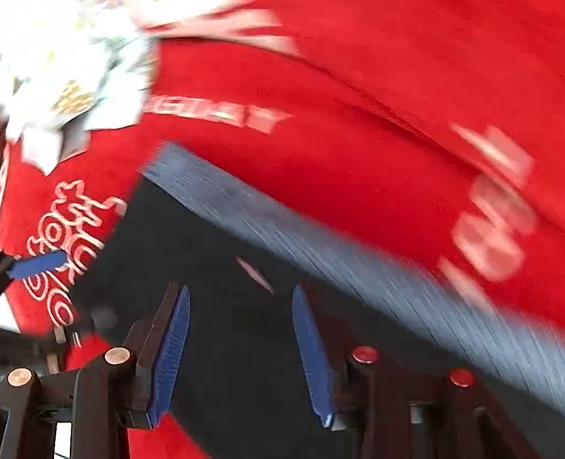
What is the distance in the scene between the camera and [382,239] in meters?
0.212

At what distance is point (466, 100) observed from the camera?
0.592 feet

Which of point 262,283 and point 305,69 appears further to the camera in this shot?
point 305,69

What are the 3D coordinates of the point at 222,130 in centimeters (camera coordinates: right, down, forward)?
(-5.1, -8.5, 27.8)

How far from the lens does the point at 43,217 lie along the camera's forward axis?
1.132 feet

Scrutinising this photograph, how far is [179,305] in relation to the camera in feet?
0.333

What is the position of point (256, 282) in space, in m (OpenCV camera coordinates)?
(-0.016, 0.034, 0.214)

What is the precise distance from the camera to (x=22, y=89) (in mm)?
321

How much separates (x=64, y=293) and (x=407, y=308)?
12.75 inches

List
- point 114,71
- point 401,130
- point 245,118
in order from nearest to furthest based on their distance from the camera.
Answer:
point 401,130
point 245,118
point 114,71

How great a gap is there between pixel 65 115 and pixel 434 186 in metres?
0.425

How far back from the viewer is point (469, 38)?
0.142 meters

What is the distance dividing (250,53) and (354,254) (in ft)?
0.702

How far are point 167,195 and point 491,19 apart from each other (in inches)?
10.16

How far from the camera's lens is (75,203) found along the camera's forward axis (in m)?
0.324

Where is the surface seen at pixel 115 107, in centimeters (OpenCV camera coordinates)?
(-19.2, -14.2, 33.9)

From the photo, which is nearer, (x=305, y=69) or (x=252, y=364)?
(x=252, y=364)

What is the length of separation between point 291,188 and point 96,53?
0.306 meters

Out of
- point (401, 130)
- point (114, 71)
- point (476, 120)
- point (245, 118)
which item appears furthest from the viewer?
point (114, 71)

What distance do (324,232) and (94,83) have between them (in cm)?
34.2

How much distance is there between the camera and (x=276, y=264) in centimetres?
21.4

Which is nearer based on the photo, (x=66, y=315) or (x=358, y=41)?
(x=358, y=41)

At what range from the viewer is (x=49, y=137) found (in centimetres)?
37.3
